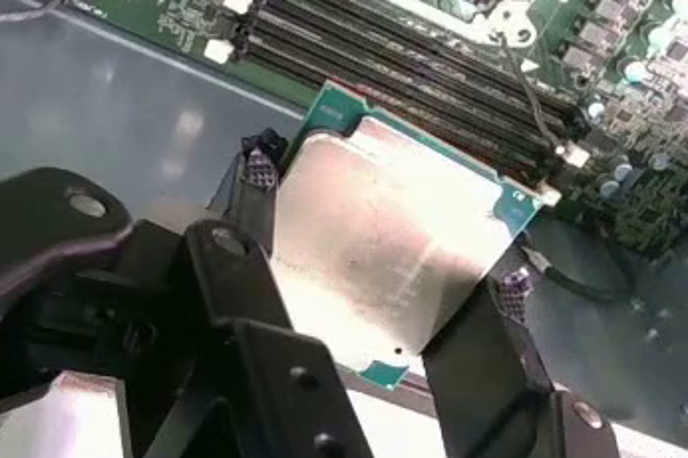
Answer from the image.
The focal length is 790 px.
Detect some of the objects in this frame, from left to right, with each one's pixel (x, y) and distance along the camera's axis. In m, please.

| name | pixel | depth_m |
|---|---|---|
| black RAM slot | [311, 70] | 0.314 |
| black RAM slot | [352, 70] | 0.313 |
| black RAM slot | [404, 82] | 0.316 |

